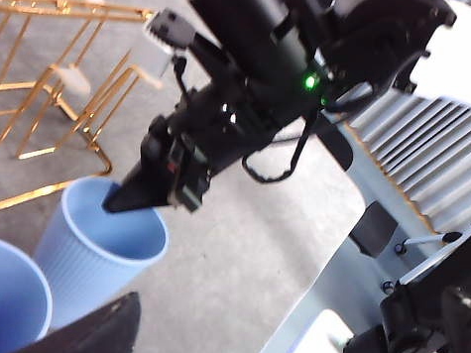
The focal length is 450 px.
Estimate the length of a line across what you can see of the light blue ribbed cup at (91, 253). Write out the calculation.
Physical size: about 7.6 cm
Edges: (56, 209), (119, 289)
Size in the image = sqrt((119 - 56)^2 + (289 - 209)^2) = 102 px
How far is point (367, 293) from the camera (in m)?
2.297
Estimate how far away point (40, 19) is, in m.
0.572
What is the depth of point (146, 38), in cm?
30.9
